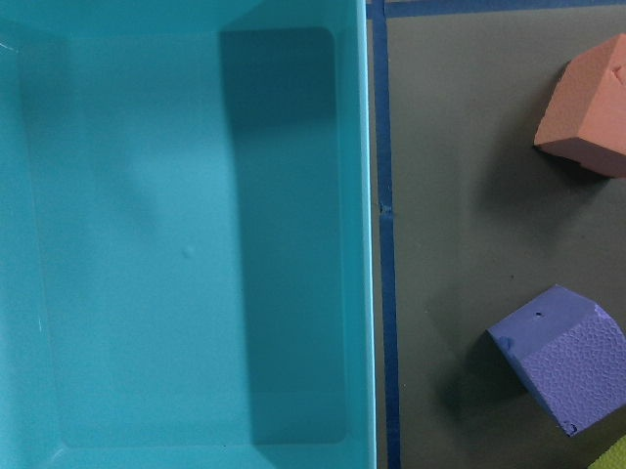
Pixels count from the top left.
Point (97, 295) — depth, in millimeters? Looks like 334 mm.
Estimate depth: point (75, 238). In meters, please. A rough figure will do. It's roughly 0.33 m from the lens.
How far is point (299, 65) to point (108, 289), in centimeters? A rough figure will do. They're about 21 cm apart.
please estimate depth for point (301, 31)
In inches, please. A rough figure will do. Around 12 in.
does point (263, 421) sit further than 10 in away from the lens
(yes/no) yes
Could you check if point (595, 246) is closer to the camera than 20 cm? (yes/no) no
